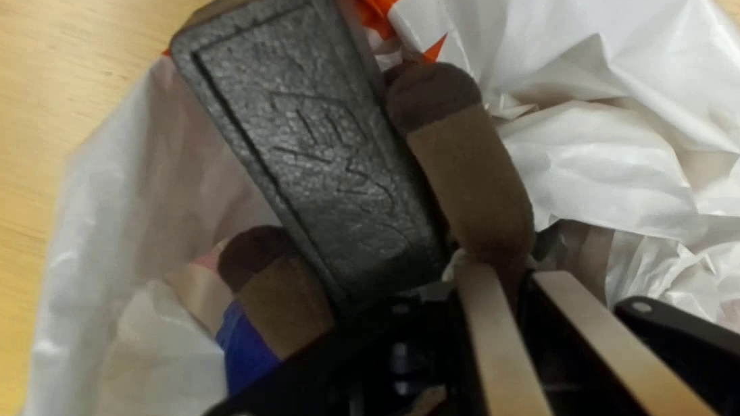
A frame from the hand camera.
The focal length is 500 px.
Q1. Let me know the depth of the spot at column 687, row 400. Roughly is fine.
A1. Estimated at 75 mm.

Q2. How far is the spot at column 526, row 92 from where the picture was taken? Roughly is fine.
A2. The depth is 182 mm.

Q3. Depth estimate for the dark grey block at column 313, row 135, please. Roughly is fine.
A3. It's 133 mm away.

